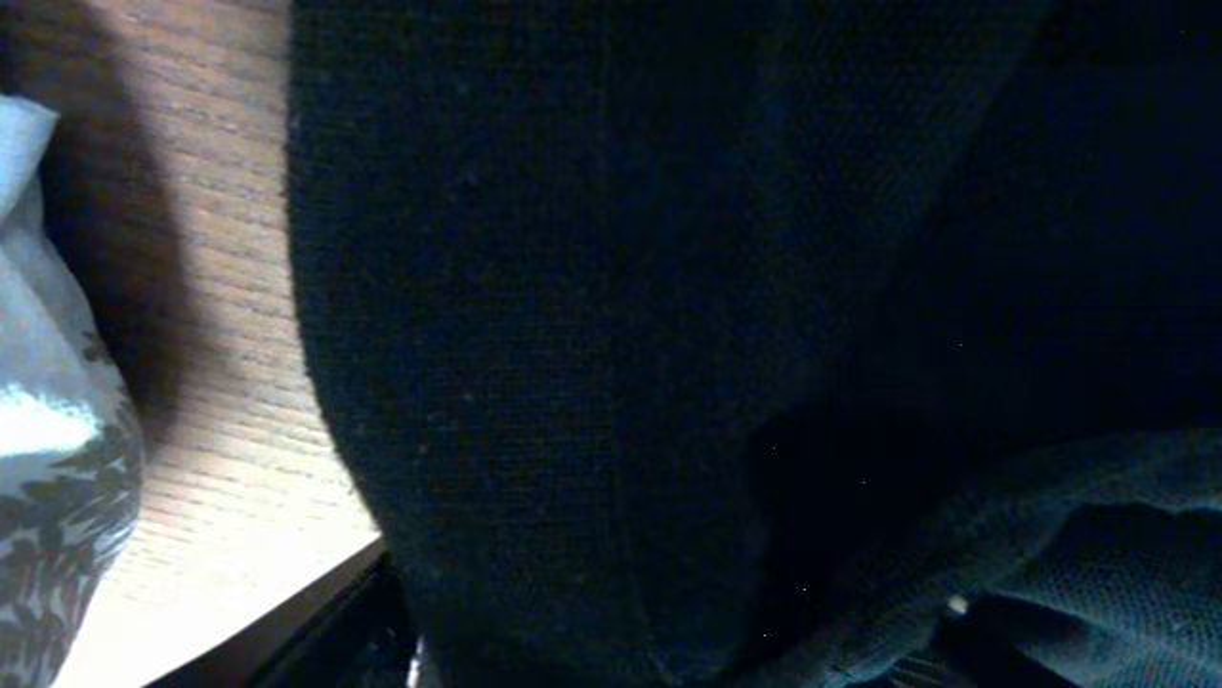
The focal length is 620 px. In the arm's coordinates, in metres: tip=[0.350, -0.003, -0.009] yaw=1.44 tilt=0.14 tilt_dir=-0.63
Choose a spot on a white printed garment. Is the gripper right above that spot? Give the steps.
White printed garment: pixel (69, 430)
Where the gripper would land: (613, 539)
Gap right in the image ~ -0.058 m
Gap up in the image ~ 0.036 m
Image right, in the arm's axes = (cos(yaw), sin(yaw)) = (cos(1.44), sin(1.44)) = (0.130, 0.991)
Image up, in the arm's axes = (-sin(yaw), cos(yaw)) = (-0.991, 0.130)
Move = gap right * image right + gap up * image up = -0.058 * (0.130, 0.991) + 0.036 * (-0.991, 0.130) = (-0.043, -0.053) m
New position = tip + move = (0.350, -0.003) + (-0.043, -0.053) = (0.307, -0.056) m
Length of the move = sqrt((-0.043)**2 + (-0.053)**2) = 0.068 m
Lined up (within 0.02 m)? 0.068 >= 0.02, so no
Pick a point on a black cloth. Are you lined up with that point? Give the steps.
Black cloth: pixel (757, 264)
Where the gripper would land: (613, 539)
Gap right in the image ~ 0.015 m
Gap up in the image ~ 0.052 m
Image right, in the arm's axes = (cos(yaw), sin(yaw)) = (cos(1.44), sin(1.44)) = (0.130, 0.991)
Image up, in the arm's axes = (-sin(yaw), cos(yaw)) = (-0.991, 0.130)
Move = gap right * image right + gap up * image up = 0.015 * (0.130, 0.991) + 0.052 * (-0.991, 0.130) = (-0.050, 0.022) m
New position = tip + move = (0.350, -0.003) + (-0.050, 0.022) = (0.300, 0.019) m
Length of the move = sqrt((-0.050)**2 + 0.022**2) = 0.055 m
Lined up (within 0.02 m)? 0.055 >= 0.02, so no
